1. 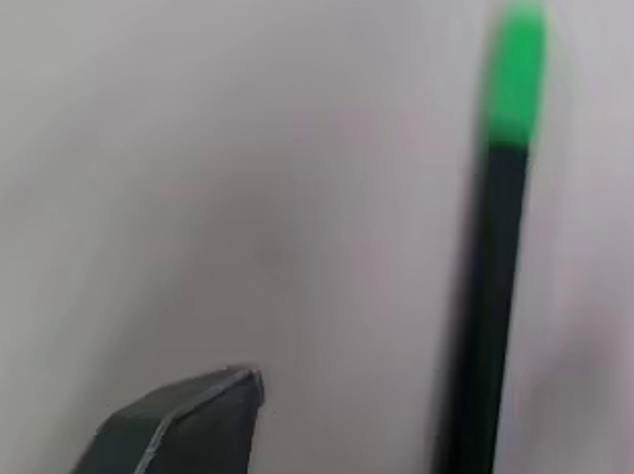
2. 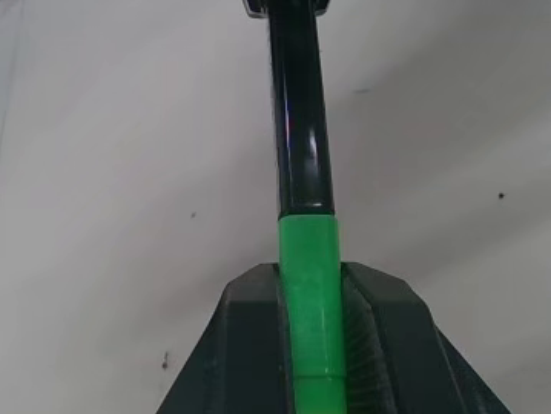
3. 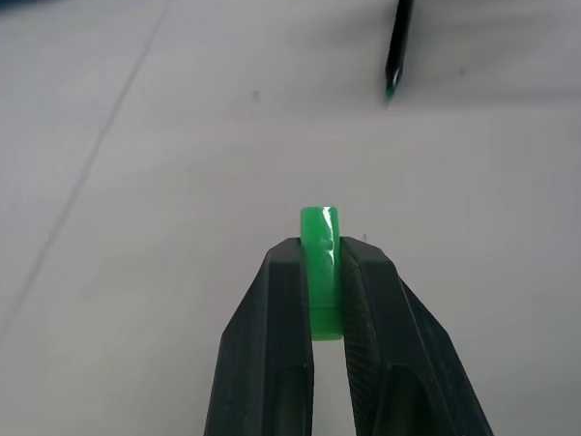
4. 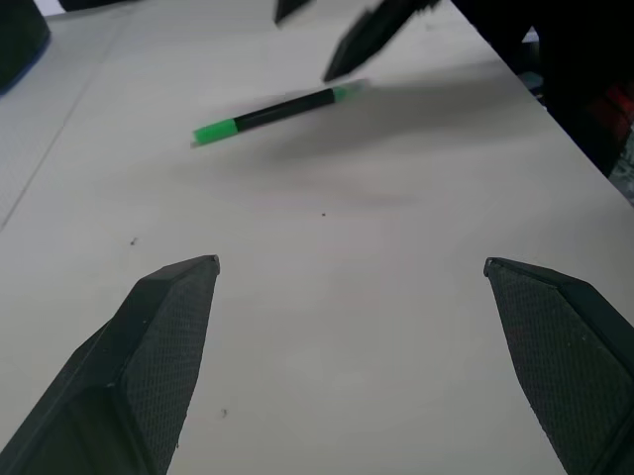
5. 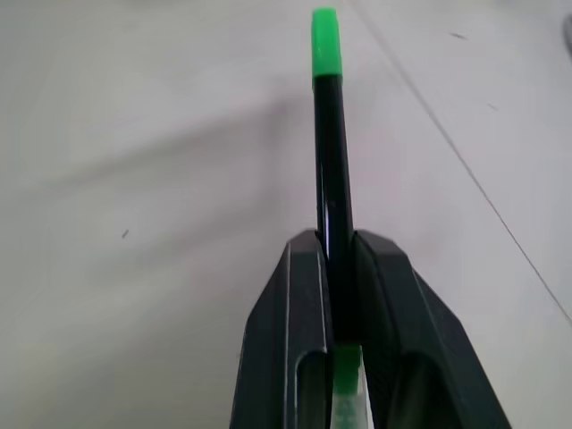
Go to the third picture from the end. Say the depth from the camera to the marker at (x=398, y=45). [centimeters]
21.5 cm.

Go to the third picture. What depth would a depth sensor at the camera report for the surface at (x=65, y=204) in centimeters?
21.0 cm.

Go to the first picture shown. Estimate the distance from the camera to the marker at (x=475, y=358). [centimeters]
15.9 cm.

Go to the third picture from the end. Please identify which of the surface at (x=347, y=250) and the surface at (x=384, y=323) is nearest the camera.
The surface at (x=384, y=323).

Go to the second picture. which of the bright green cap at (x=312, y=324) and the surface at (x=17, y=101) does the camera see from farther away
The surface at (x=17, y=101).

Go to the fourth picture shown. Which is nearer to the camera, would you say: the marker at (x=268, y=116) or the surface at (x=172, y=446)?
The surface at (x=172, y=446).

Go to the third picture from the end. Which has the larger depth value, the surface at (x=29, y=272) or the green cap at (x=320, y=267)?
The surface at (x=29, y=272).

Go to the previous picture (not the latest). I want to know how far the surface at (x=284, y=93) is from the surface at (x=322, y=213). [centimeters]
15.3 cm.

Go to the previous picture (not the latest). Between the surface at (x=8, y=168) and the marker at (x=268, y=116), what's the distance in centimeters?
22.3 cm.

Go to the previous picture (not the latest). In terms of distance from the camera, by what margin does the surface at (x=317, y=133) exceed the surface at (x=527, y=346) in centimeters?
20.6 cm.

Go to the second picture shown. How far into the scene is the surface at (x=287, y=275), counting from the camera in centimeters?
9.3 cm.

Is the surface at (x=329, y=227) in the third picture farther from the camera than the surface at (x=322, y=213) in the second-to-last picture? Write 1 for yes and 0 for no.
0

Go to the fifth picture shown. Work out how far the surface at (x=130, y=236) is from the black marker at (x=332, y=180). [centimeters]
11.3 cm.

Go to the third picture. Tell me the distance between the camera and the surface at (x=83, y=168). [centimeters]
22.4 cm.

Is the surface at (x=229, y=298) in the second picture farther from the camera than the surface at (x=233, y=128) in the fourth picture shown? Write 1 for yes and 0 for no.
0

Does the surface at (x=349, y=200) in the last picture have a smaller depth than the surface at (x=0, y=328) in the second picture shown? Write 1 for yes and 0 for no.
1

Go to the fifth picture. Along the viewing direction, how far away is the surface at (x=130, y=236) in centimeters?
16.6 cm.

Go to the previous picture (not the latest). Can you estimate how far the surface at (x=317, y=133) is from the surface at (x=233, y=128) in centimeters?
6.6 cm.

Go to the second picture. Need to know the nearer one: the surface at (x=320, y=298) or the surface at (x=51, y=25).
The surface at (x=320, y=298).

